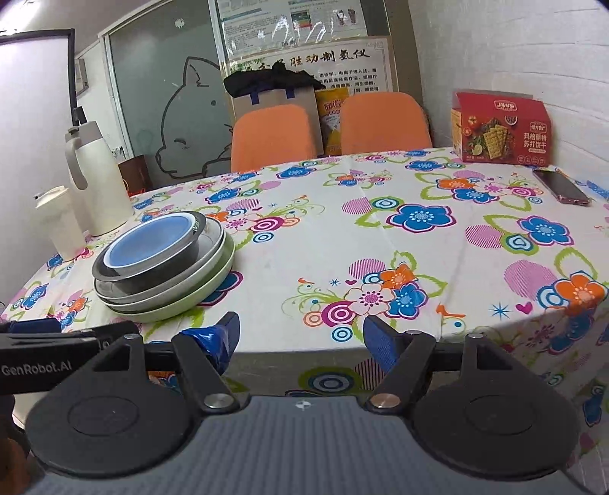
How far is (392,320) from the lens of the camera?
21.0 cm

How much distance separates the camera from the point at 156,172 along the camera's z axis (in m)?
1.74

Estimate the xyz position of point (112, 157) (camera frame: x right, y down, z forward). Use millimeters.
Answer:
(-436, -209, 515)

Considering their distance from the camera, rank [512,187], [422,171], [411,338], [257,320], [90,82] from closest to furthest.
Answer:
[411,338] → [257,320] → [512,187] → [422,171] → [90,82]

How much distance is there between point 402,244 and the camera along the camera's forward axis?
0.979 feet

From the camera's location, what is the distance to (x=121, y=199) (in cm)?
54.9

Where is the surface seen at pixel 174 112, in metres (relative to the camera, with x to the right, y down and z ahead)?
(-0.816, -0.860, 1.518)

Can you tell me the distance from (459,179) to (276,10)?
4.673 ft

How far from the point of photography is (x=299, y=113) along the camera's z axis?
3.363ft

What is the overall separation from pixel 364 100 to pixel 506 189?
2.663ft

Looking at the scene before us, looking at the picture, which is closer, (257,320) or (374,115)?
(257,320)

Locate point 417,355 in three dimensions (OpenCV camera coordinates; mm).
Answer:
(35, 32, 78)

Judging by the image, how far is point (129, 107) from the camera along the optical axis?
149.9 centimetres

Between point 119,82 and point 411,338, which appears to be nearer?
point 411,338

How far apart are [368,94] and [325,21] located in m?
0.62

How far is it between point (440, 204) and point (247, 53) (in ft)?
4.80

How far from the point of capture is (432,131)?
1.28 meters

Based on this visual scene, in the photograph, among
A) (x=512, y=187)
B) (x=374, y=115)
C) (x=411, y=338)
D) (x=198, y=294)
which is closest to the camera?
(x=411, y=338)

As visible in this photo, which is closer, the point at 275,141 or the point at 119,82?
the point at 275,141

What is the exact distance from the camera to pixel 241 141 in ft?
3.60

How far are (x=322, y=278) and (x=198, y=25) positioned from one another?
1754 mm

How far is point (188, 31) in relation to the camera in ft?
4.02

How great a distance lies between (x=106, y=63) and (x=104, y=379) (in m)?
2.27
